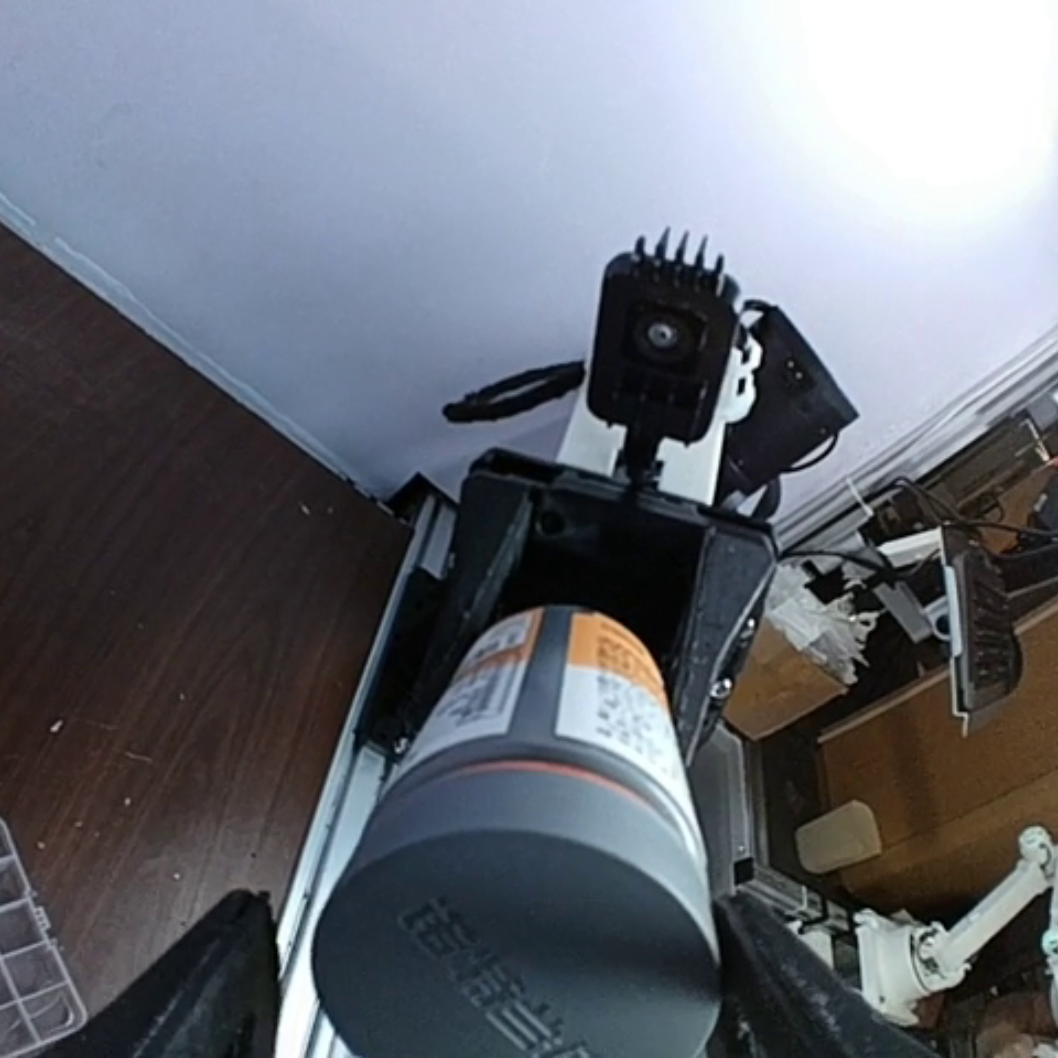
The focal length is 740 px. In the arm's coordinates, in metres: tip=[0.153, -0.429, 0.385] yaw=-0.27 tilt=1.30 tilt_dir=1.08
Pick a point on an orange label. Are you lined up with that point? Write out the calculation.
Orange label: at (600, 644)
Going straight down, the gripper lands at: (493, 935)
Error right in the picture ≈ 0.023 m
Error up in the picture ≈ 0.060 m
Picture right, in the arm's axes = (cos(yaw), sin(yaw)) = (cos(-0.27), sin(-0.27)) = (0.964, -0.267)
Picture up, in the arm's axes = (-sin(yaw), cos(yaw)) = (0.267, 0.964)
Move = error right × picture right + error up × picture up = 0.023 × (0.964, -0.267) + 0.060 × (0.267, 0.964) = (0.038, 0.052) m
New position = tip + move = (0.153, -0.429) + (0.038, 0.052) = (0.191, -0.377) m
Length of the move = √(0.038² + 0.052²) = 0.064 m
Lined up (within 0.02 m)? 0.064 ≥ 0.02, so no
